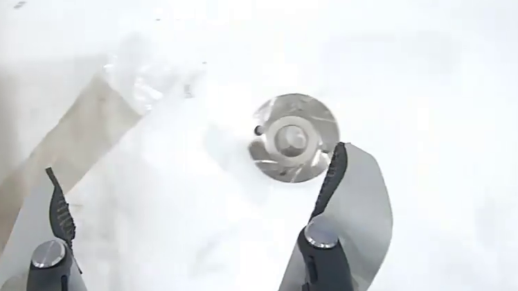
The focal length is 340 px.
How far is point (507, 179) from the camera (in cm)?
18.3
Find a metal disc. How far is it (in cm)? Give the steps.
Location: (295, 129)
Endpoints: (286, 182), (302, 94)
Size in the image = sqrt((302 - 286)^2 + (182 - 94)^2) = 89 px
Real size: about 5.7 cm
Distance = focal length * real size / size in the image = 340 * 5.7 / 89 = 21.8 cm
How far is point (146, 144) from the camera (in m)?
0.247
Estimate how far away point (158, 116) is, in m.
0.241
